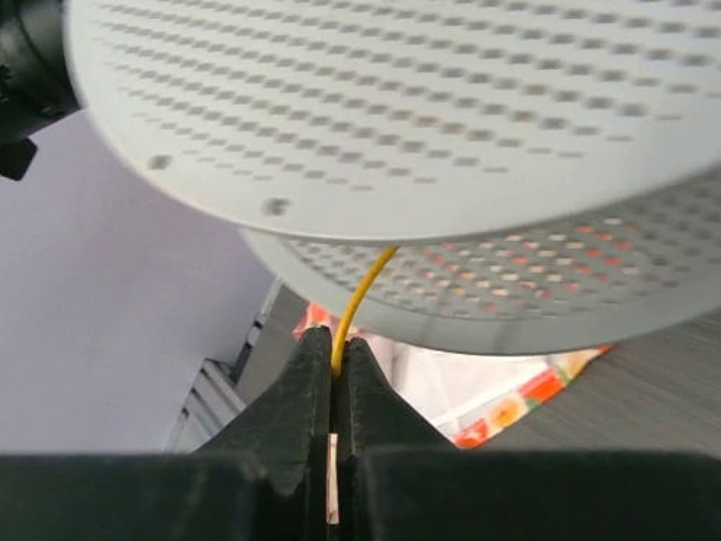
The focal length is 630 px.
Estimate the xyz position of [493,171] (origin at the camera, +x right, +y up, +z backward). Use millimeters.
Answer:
(18, 14, -87)

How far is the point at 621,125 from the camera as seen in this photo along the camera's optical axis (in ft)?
0.268

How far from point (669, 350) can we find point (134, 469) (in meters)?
0.414

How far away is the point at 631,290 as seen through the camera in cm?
13.9

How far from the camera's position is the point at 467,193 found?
8.8cm

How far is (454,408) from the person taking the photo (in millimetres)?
496

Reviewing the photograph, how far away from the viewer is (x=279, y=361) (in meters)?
0.705

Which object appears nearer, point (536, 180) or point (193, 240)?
point (536, 180)

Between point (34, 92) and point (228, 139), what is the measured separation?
19.5 cm

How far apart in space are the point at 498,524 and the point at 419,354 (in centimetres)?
50.9

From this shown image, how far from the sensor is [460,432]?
48.7 cm

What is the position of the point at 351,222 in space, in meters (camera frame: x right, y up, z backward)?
(-0.001, 0.007, -0.094)

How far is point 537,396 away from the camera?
447 millimetres

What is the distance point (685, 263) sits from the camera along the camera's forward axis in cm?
13.4

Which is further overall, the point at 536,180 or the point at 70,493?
the point at 536,180

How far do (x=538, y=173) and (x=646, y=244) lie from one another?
0.066 m

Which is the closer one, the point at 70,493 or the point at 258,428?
the point at 70,493

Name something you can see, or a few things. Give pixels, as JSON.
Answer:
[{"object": "yellow cable", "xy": [359, 299]}]
